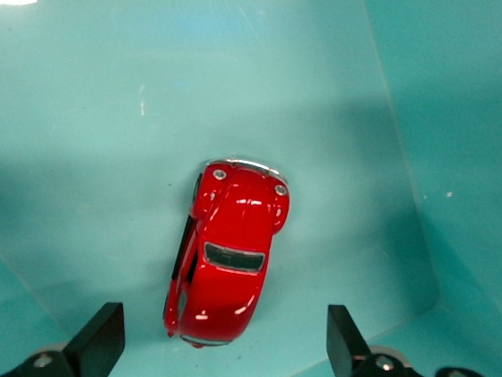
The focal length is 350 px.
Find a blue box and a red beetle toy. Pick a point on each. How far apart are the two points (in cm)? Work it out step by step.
Blue box: at (464, 104), depth ≈ 14.2 cm
Red beetle toy: at (231, 261), depth ≈ 16.4 cm
Offset across the image ≈ 11.9 cm
Depth offset = 16.4 − 14.2 = 2.2 cm
Total distance = √(offset across the image² + depth offset²) = √(11.9² + 2.2²) = 12.1 cm
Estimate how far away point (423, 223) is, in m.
0.21
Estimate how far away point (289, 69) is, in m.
0.17
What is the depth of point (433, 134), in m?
0.17
